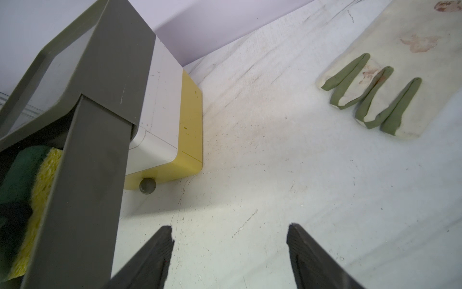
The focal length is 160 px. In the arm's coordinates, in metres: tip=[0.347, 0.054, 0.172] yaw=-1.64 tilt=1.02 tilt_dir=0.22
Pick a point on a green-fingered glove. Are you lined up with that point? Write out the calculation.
Green-fingered glove: at (398, 69)
Spot straight below the gripper: (277, 235)
Offset right in the picture ≈ 0.196 m
Offset up in the picture ≈ 0.194 m
Picture right, in the arm's axes = (cos(yaw), sin(yaw)) = (cos(-1.64), sin(-1.64)) = (-0.069, -0.998)
Picture up, in the arm's axes = (-sin(yaw), cos(yaw)) = (0.998, -0.069)
Move = offset right × picture right + offset up × picture up = 0.196 × (-0.069, -0.998) + 0.194 × (0.998, -0.069) = (0.180, -0.209) m
Target = tip + move = (0.347, 0.054) + (0.180, -0.209) = (0.527, -0.155) m
Length of the move = √(0.180² + (-0.209)²) = 0.276 m
Lined up (within 0.02 m)? 0.276 ≥ 0.02, so no
